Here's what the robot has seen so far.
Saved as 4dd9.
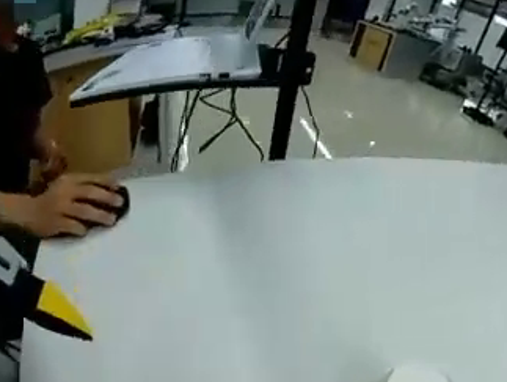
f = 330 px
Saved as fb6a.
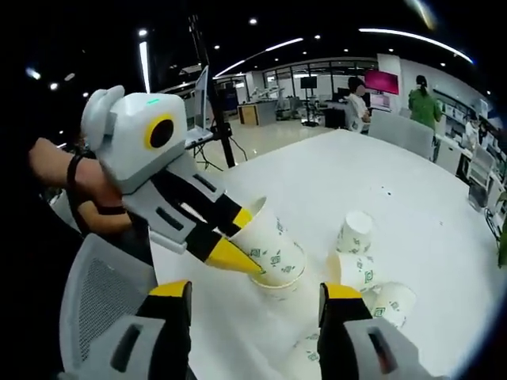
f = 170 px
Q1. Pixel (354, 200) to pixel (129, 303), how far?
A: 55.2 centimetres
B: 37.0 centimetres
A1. A

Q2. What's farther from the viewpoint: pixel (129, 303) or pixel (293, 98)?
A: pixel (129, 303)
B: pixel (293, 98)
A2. B

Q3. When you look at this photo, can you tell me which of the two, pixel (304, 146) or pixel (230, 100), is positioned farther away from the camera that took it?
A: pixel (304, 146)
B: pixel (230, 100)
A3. B

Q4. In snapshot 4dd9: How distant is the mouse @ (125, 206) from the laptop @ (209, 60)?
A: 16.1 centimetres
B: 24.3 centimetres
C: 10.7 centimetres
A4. B

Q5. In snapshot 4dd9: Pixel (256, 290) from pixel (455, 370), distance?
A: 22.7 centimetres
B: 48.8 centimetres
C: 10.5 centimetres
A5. A

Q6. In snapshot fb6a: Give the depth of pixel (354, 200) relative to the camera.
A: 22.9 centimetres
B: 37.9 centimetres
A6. B

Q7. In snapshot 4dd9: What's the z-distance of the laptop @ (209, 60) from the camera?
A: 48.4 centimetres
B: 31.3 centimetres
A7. A

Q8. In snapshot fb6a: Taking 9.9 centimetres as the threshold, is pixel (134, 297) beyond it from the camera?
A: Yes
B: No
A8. A

